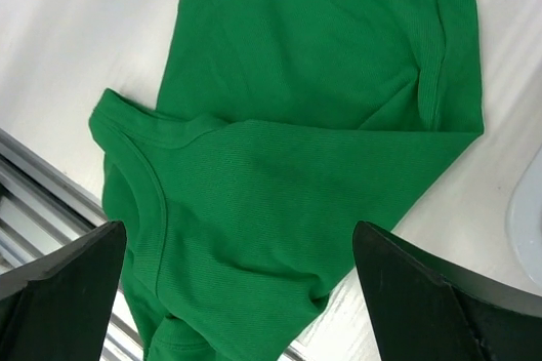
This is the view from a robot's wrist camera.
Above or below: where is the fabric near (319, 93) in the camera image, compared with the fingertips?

Above.

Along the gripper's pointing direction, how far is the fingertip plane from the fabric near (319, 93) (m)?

0.164 m.

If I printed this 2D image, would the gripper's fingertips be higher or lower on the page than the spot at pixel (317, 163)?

Lower.

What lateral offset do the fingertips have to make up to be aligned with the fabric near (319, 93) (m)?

Right: 0.060 m.

